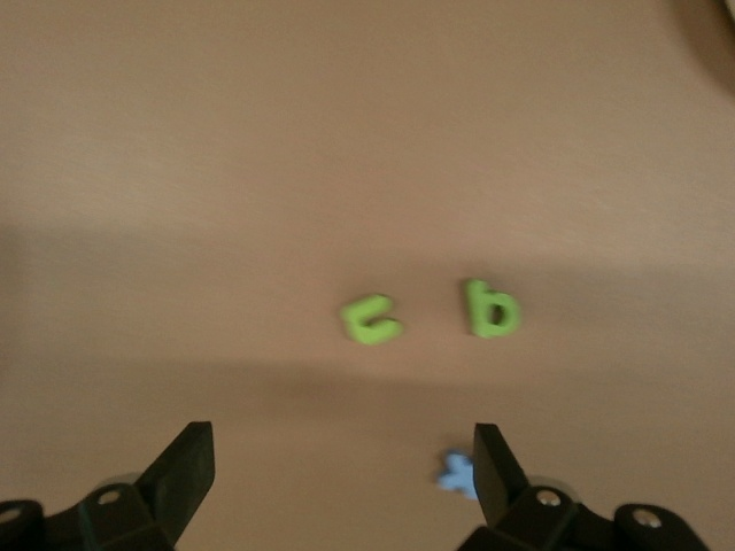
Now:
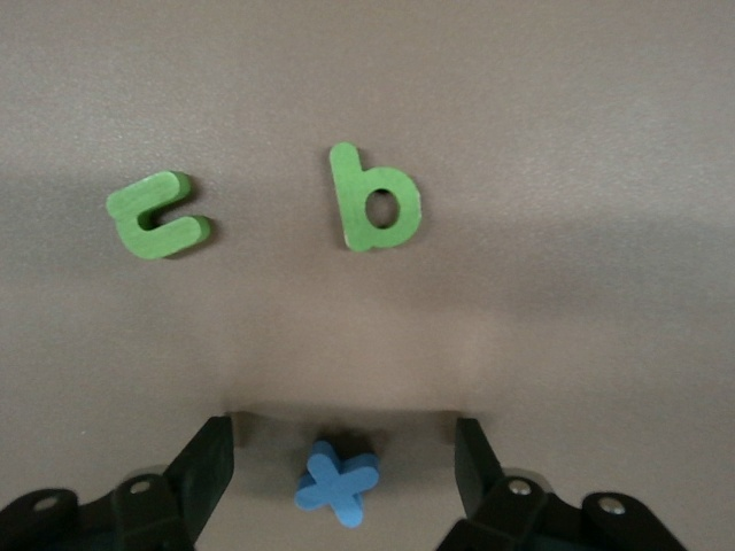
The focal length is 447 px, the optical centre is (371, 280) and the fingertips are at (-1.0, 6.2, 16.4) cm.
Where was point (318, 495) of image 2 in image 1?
[452, 480]
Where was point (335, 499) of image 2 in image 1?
[465, 484]
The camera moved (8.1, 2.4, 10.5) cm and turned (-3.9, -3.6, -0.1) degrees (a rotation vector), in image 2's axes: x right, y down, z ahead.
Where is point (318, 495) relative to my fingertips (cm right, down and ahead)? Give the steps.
Same point in image 1: (452, 480)
Lens distortion: small
Corrected for the turn = (452, 480) rotated by (3.9, 3.6, 0.1) degrees = (478, 447)
Disparity in x = 478 - 318 = 160 px
Pixels from centre = 478 - 371 = 107 px
Depth = (focal length × move right - pixels from centre × move ahead) / disparity = (447 × 8.1 - 107 × 10.5) / 160 = (3620.7 - 1123.5) / 160 = 2497.2 / 160 = 15.6 cm
Right of the camera = (x - centre x) × depth / focal length = (318 - 371) × 15.6 / 447 = -1.8 cm
Down from the camera = (y - centre y) × depth / focal length = (495 - 280) × 15.6 / 447 = 7.5 cm
From the fingertips = (right, down, depth) - fingertips = (-1.8, 7.5, 15.6) - (-1.0, 6.2, 16.4) = (-0.8, 1.3, -0.8) cm
Would the fingertips close on that exact spot? maybe
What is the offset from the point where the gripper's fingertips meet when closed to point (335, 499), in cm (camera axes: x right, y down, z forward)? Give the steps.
Same point in image 1: (465, 484)
Lens distortion: small
Corrected for the turn = (465, 484) rotated by (3.9, 3.6, 0.1) degrees = (491, 451)
Disparity in x = 491 - 335 = 156 px
Pixels from centre = 491 - 371 = 120 px
Depth = (focal length × move right - pixels from centre × move ahead) / disparity = (447 × 8.1 - 120 × 10.5) / 156 = (3620.7 - 1260) / 156 = 2360.7 / 156 = 15.1 cm
Right of the camera = (x - centre x) × depth / focal length = (335 - 371) × 15.1 / 447 = -1.2 cm
Down from the camera = (y - centre y) × depth / focal length = (499 - 280) × 15.1 / 447 = 7.4 cm
From the fingertips = (right, down, depth) - fingertips = (-1.2, 7.4, 15.1) - (-1.0, 6.2, 16.4) = (-0.2, 1.2, -1.3) cm
Would the fingertips close on that exact spot? maybe
